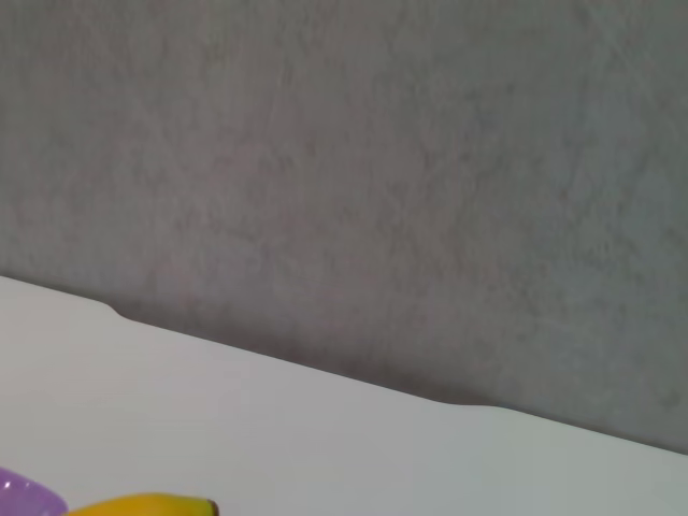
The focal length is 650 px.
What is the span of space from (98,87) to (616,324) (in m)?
0.521

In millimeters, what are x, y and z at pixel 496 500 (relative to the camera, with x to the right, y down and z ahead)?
(94, 157, 427)

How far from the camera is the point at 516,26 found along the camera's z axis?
50.1 cm

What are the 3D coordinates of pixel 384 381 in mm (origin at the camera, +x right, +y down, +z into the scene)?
(31, 114, 610)

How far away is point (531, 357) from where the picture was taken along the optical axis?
21.87 inches

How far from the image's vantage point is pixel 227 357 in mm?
601

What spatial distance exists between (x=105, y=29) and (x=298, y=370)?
37.0cm

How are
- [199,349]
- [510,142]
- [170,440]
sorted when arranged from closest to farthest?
1. [170,440]
2. [510,142]
3. [199,349]

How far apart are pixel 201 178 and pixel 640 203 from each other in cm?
38.5

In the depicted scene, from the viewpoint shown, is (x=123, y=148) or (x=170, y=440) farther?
(x=123, y=148)

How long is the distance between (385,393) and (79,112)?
1.344 feet

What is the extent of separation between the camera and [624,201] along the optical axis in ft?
1.644

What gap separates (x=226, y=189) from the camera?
619 millimetres

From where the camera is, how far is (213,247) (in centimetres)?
63.9

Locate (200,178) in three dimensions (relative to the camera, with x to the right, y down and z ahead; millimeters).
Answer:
(-144, -77, 625)

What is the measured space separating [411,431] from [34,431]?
0.266m

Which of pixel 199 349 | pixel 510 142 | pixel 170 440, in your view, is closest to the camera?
pixel 170 440

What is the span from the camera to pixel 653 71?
0.476 meters

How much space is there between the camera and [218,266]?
2.107ft

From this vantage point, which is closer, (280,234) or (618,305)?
(618,305)

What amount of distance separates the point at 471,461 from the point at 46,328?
408mm

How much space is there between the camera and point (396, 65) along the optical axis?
53.9 cm

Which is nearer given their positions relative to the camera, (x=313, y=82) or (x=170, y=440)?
(x=170, y=440)
